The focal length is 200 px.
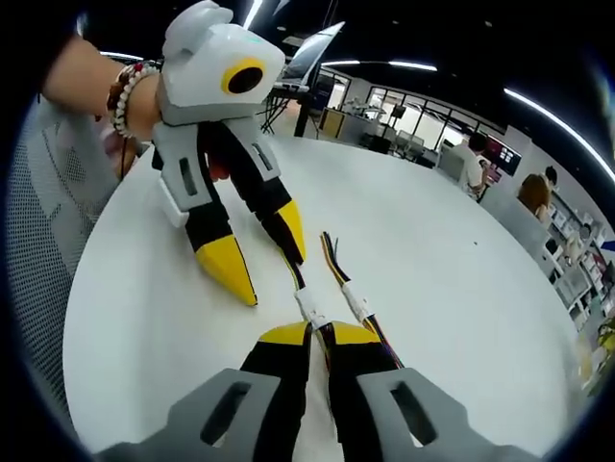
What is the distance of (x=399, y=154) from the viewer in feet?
14.78

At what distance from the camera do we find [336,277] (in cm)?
16.7

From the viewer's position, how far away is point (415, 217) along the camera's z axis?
1.048ft

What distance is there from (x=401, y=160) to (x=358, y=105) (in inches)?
193.33

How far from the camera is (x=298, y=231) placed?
15.8cm

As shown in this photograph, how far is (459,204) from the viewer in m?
0.54

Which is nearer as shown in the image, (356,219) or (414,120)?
(356,219)

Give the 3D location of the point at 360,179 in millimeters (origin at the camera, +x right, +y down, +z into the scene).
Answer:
(90, -109, 387)

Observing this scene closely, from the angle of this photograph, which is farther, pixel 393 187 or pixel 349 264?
pixel 393 187

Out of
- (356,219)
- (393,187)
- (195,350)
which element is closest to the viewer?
(195,350)

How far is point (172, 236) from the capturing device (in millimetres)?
150

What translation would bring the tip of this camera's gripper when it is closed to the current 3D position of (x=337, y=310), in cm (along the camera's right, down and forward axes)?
(0.5, 0.1, 1.5)

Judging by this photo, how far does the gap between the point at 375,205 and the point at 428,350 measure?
0.23 metres

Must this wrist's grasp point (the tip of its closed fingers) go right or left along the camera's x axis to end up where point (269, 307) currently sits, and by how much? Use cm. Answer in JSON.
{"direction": "left", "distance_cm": 4.3}

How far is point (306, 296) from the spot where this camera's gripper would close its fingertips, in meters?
0.03

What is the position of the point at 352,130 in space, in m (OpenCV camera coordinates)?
(0.896, -2.529, 4.441)

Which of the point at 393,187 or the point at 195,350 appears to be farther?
the point at 393,187

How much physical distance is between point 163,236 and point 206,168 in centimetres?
8.6

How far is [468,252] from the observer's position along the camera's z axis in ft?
0.93

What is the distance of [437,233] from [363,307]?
0.24 meters

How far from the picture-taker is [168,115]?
0.08 meters

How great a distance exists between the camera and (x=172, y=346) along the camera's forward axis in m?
0.09

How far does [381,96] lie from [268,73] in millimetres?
6668

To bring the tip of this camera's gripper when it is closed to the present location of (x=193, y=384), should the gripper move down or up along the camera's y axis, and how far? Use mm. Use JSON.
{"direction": "down", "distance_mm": 27}

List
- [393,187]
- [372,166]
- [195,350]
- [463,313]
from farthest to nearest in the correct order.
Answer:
[372,166] > [393,187] > [463,313] > [195,350]

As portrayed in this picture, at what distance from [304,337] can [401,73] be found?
20.384 ft

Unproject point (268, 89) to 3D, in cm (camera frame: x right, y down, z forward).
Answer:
(-3.3, -10.3, 11.5)
